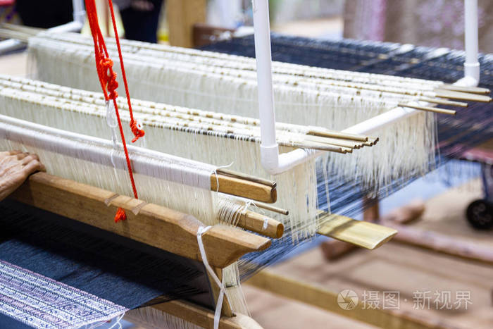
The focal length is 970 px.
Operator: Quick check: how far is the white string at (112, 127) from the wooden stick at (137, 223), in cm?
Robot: About 19.4 centimetres
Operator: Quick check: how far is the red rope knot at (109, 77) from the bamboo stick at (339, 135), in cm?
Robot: About 45.2 centimetres
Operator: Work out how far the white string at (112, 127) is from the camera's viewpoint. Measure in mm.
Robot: About 1873 millimetres
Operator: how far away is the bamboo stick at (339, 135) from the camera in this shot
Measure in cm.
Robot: About 186.6 centimetres
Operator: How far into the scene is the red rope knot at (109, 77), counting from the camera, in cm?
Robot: About 179.9 centimetres
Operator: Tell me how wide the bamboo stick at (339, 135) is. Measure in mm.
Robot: About 11 millimetres
